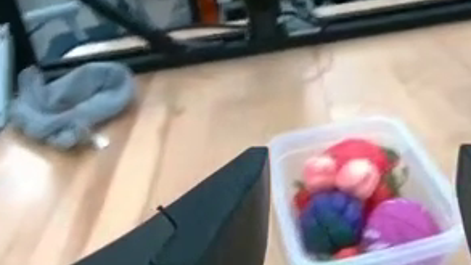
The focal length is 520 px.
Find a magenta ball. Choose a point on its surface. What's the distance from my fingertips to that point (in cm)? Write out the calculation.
Where the fingertips would meet: pixel (363, 168), depth ≈ 10.9 cm
Magenta ball: pixel (401, 222), depth ≈ 34.9 cm
Ahead = object depth - fingertip depth = 34.9 - 10.9 = 24.0 cm
Right of the fingertips ≈ 4.9 cm
Down from the fingertips ≈ 7.7 cm
Straight-line distance = sqrt(ahead^2 + right^2 + down^2) = sqrt(24.0^2 + 4.9^2 + 7.7^2) = 25.7 cm
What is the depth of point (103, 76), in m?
0.678
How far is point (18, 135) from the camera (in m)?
0.645
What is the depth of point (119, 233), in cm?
44.7
